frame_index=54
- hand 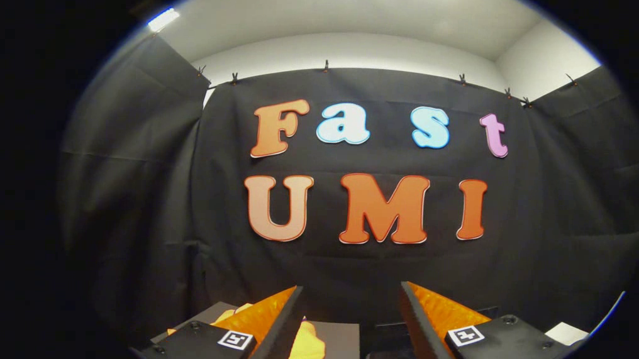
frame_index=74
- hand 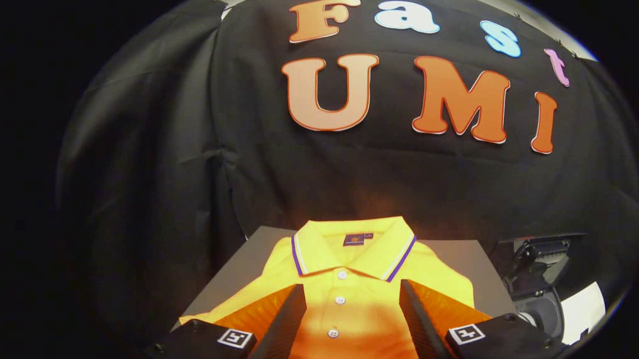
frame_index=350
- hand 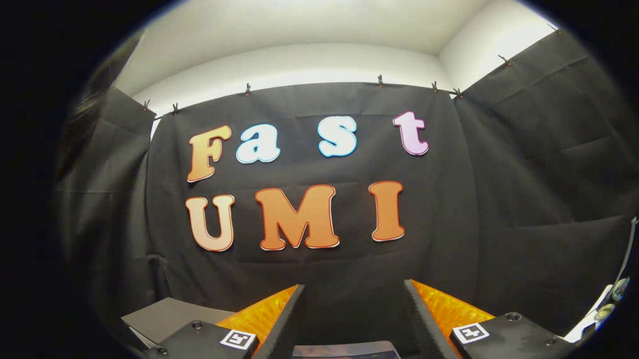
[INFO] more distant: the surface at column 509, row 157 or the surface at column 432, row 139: surface at column 432, row 139
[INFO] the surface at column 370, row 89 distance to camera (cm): 112
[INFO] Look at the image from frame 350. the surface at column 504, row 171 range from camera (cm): 73
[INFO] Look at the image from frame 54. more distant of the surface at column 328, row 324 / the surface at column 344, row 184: surface at column 344, row 184
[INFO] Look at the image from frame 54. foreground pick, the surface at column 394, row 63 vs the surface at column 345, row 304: surface at column 345, row 304
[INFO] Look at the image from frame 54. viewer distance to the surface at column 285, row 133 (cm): 94
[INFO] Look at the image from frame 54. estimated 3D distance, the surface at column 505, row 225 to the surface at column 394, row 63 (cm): 159
